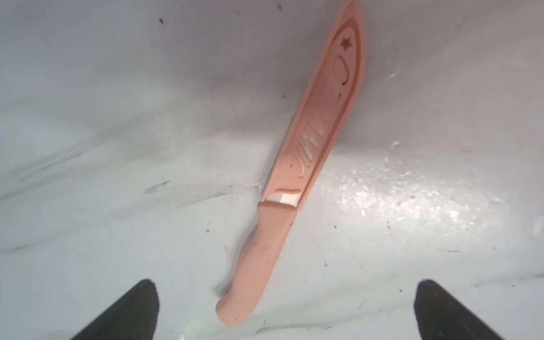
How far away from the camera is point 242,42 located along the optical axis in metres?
0.100

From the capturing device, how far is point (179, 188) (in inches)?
5.43

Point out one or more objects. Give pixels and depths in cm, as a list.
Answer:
- knife [303, 167]: 11.4 cm

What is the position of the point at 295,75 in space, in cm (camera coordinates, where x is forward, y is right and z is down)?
(10.1, 1.0, -3.5)

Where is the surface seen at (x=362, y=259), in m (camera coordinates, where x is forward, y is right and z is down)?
(0.136, 0.047, 0.043)

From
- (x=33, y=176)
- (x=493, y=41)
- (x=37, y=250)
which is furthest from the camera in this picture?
(x=37, y=250)

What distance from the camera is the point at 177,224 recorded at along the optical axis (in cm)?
14.9

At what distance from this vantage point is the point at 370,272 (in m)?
0.139

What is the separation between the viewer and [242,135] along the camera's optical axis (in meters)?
0.118

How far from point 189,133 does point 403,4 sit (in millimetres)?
99

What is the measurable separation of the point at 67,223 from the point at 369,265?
0.568ft

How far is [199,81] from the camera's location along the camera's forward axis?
11.0 centimetres

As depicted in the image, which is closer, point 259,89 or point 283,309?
point 259,89

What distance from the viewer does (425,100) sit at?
9.6cm

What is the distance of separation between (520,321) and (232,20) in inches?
7.77

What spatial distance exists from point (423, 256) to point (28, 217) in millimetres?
224

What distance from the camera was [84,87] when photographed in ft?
0.401

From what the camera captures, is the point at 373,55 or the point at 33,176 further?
the point at 33,176
